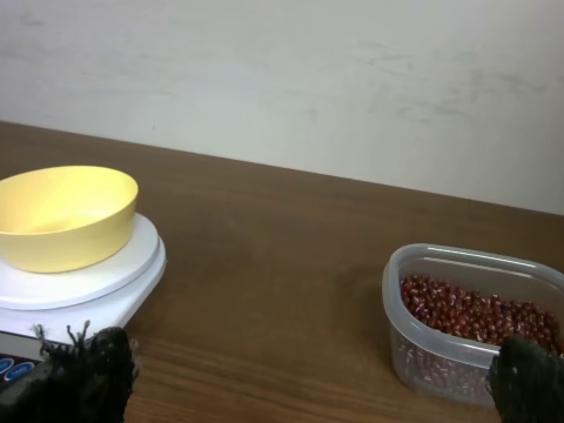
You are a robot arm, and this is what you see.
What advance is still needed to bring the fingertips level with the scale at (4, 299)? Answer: 15.2cm
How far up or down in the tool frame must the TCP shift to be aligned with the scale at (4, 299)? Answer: Down by 10.3cm
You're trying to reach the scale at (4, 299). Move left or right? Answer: Left
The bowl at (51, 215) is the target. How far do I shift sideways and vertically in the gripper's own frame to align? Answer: Left by 25.2cm, down by 8.0cm
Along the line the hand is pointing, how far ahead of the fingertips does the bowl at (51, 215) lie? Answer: 24.7cm
